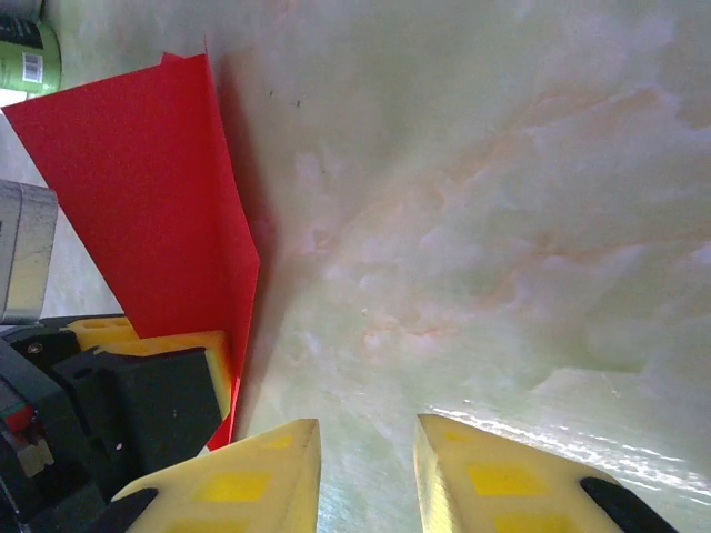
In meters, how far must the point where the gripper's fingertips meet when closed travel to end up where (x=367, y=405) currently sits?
0.07

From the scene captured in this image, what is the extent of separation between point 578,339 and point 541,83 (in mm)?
62

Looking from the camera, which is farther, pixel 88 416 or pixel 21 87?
pixel 21 87

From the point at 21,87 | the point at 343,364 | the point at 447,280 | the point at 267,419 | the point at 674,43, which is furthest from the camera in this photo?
the point at 21,87

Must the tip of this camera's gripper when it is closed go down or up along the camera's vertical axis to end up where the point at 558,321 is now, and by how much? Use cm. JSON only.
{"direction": "up", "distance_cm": 2.3}

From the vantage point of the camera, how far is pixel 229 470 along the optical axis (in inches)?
2.81

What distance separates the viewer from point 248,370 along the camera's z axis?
0.674 ft

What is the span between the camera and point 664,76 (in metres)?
0.09

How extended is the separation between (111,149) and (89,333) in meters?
0.08

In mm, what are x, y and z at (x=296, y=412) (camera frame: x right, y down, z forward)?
(-27, 62, 185)

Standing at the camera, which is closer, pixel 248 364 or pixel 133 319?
pixel 133 319

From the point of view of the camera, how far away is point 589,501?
0.191ft

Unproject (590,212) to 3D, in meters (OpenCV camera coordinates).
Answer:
(0.054, -0.013, 0.099)

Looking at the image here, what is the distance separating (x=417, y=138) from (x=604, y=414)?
88 millimetres

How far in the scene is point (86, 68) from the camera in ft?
0.95

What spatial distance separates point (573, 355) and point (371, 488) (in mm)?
94

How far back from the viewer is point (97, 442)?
0.14 metres

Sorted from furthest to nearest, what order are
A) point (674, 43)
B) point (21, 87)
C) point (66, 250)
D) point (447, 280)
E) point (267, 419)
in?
point (66, 250)
point (21, 87)
point (267, 419)
point (447, 280)
point (674, 43)

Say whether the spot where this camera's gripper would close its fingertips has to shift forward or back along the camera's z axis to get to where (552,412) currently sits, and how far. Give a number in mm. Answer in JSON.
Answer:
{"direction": "forward", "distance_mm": 19}

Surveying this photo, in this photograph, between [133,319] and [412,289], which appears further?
[133,319]

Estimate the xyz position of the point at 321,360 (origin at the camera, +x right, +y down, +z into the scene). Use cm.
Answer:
(-1.4, 3.6, 16.9)

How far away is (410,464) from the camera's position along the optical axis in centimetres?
14.6

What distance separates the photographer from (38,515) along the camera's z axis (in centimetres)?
11.7

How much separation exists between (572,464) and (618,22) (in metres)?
0.09

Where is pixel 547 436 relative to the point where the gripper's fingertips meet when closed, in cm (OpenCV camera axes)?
(4.8, 0.8, 2.1)

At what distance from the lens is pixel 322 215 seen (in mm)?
158

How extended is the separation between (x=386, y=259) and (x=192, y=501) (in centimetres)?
9.3
